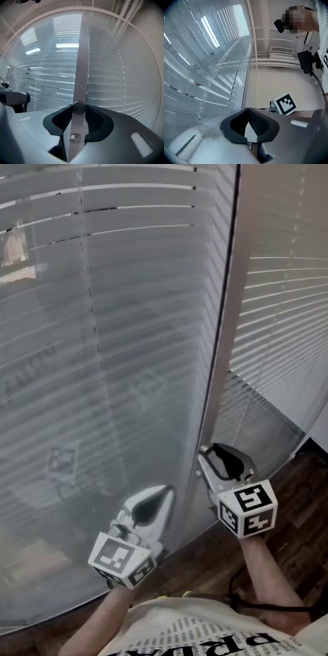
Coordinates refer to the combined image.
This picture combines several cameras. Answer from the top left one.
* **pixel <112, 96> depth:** 0.164 m
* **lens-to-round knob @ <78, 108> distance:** 0.099 m
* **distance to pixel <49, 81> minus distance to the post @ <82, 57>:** 0.048 m
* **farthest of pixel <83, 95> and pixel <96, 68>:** pixel <96, 68>
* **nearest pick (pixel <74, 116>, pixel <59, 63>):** pixel <74, 116>
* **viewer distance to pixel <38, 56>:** 0.181 m
